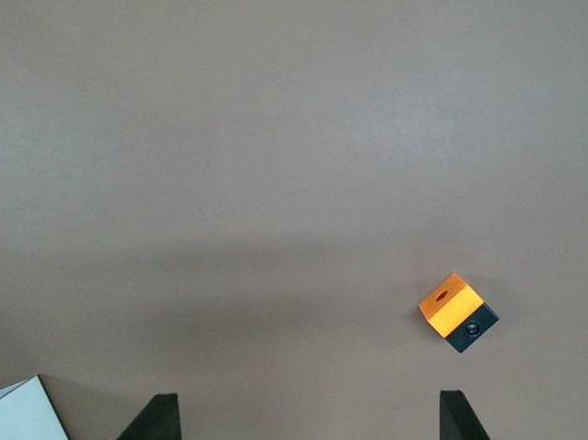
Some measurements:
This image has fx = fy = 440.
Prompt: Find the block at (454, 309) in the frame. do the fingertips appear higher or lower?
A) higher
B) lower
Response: B

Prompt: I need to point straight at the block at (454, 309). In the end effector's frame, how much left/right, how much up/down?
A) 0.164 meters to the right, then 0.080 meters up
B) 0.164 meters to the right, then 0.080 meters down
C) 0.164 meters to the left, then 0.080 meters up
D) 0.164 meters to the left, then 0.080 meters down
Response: B

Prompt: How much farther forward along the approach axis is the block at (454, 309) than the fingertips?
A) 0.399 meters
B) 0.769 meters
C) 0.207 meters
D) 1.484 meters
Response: A

